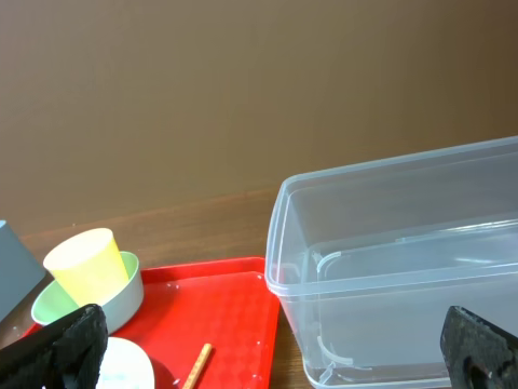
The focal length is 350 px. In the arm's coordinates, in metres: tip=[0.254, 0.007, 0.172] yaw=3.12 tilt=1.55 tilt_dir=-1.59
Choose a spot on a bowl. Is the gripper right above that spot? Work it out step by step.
Bowl: at (53, 306)
Spot straight below the gripper: below the image
Error right in the image ≈ -0.289 m
Error up in the image ≈ 0.225 m
Image right, in the arm's axes = (cos(yaw), sin(yaw)) = (cos(3.12), sin(3.12)) = (-1.000, 0.022)
Image up, in the arm's axes = (-sin(yaw), cos(yaw)) = (-0.022, -1.000)
Move = error right * image right + error up * image up = -0.289 * (-1.000, 0.022) + 0.225 * (-0.022, -1.000) = (0.284, -0.231) m
New position = tip + move = (0.254, 0.007) + (0.284, -0.231) = (0.538, -0.224) m
Length of the move = sqrt(0.284^2 + (-0.231)^2) = 0.366 m
Lined up (within 0.02 m)? 0.366 >= 0.02, so no
